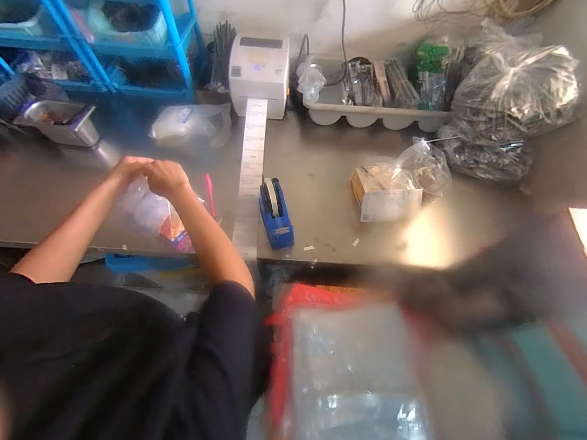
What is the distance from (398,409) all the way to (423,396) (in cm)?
5.4

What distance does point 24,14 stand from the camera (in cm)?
71.8

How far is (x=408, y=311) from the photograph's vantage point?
0.55 m

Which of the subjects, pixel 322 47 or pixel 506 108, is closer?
pixel 506 108

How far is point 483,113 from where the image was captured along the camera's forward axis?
2.239 feet

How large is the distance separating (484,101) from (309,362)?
2.592 ft

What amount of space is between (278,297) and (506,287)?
1.452 ft

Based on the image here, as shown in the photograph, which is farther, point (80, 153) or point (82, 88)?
point (82, 88)

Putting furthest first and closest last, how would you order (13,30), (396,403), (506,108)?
(13,30) → (506,108) → (396,403)

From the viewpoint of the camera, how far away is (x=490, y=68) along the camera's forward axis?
2.196 feet

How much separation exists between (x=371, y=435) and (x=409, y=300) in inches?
10.50

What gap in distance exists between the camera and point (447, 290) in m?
0.53

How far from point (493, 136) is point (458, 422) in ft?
2.24

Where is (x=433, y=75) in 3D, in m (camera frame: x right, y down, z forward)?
(0.449, -0.465, 0.818)

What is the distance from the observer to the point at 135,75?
3.047ft

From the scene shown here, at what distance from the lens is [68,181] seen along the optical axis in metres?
0.81

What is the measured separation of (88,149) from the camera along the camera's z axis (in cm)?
79.7

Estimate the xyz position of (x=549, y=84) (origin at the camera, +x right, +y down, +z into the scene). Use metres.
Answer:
(0.606, -0.321, 0.603)

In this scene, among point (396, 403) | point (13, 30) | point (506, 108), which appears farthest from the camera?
point (13, 30)

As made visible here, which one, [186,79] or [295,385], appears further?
[186,79]

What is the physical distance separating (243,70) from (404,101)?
511 millimetres

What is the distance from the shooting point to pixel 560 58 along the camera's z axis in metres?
0.61

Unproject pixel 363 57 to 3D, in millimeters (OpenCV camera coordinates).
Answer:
(254, -591, 924)
